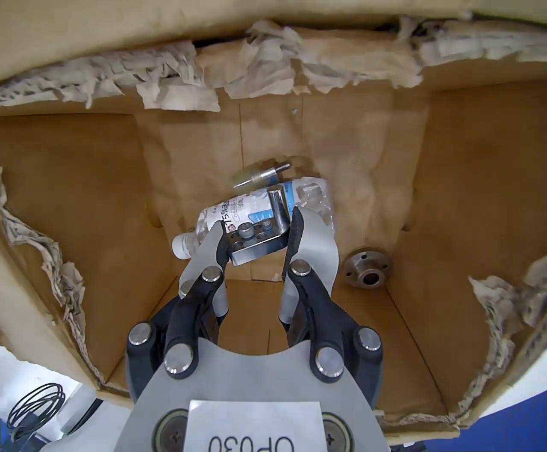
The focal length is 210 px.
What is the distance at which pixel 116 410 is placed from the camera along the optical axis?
0.308 metres

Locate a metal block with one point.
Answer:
(256, 245)

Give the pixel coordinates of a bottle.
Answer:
(310, 195)

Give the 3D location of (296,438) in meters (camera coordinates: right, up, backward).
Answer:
(0.010, -0.054, -0.048)

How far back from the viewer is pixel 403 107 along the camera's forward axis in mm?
189

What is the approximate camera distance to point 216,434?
0.159 feet

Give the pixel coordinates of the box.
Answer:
(471, 170)

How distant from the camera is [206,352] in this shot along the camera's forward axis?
0.206 ft

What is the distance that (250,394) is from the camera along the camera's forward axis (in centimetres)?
5.5

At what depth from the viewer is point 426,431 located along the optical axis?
148 mm

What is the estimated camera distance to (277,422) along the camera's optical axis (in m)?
0.050

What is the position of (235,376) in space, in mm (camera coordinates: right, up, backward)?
(-7, -44, -58)

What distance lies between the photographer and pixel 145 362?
63 millimetres
